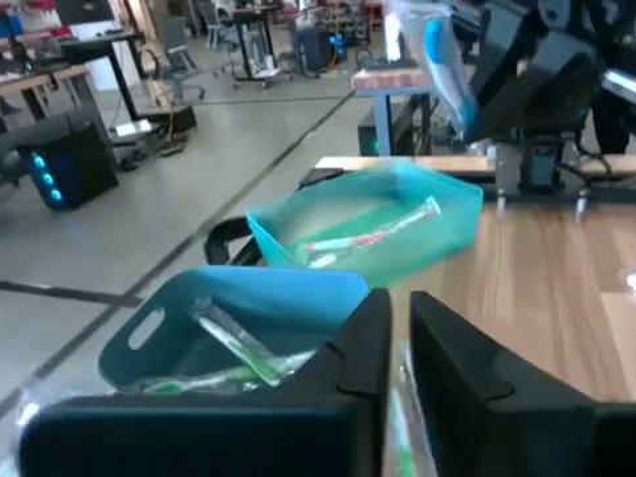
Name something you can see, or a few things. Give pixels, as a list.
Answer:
- pale toothbrush (394, 418)

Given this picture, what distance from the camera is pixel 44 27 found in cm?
381.4

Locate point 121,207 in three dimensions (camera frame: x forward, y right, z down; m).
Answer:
(3.221, -1.398, -0.223)

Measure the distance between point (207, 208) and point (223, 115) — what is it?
256.5cm

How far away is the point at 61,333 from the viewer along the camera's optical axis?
2020 millimetres

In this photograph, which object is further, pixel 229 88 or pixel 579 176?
pixel 229 88

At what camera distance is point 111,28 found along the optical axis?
4.038 metres

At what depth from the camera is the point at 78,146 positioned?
3315 millimetres

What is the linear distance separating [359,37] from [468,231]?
18.638ft

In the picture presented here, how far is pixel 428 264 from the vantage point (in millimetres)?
513

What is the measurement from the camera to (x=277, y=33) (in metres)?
5.851

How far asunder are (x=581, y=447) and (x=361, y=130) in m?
2.261

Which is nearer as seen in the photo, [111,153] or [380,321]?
[380,321]

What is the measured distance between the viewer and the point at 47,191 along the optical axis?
3232 mm

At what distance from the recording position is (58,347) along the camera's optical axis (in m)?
1.926

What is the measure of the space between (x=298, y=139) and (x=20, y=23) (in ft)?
7.983

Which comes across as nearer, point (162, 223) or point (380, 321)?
point (380, 321)

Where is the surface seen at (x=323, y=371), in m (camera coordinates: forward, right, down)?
(0.065, 0.001, 0.020)
